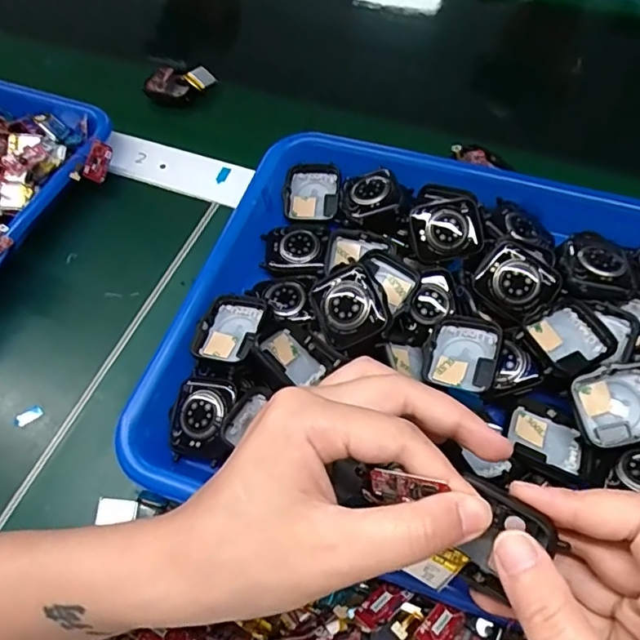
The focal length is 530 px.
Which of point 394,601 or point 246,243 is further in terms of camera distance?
point 246,243

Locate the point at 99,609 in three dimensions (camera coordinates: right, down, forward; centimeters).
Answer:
(-7.8, 10.2, 18.8)

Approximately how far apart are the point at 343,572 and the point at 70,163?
1.094ft

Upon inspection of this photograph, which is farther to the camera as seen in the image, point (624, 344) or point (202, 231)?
point (202, 231)

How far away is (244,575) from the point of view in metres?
0.171

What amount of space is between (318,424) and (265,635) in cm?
10.9

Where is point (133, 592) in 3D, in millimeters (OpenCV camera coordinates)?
(-64, 94, 183)

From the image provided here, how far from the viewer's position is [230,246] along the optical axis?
31.7cm

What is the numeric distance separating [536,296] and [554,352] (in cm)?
3.2

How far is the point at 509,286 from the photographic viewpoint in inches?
11.16

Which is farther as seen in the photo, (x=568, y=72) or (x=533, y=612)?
(x=568, y=72)

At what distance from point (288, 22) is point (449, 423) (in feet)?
5.040

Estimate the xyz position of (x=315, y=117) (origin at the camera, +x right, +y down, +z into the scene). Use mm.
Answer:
(-14, -649, 1706)

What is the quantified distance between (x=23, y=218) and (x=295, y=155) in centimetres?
18.7

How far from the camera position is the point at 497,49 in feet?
3.165

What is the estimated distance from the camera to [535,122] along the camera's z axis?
3.531 ft

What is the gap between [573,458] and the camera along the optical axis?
258 millimetres

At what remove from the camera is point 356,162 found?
34.6cm

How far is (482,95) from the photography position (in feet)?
3.389

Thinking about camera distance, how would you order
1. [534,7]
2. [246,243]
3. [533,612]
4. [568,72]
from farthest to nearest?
[568,72] → [534,7] → [246,243] → [533,612]

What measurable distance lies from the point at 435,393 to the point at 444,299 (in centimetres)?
9.6

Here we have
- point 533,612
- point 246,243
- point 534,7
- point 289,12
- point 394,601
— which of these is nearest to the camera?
point 533,612

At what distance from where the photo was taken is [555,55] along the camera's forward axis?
3.237ft
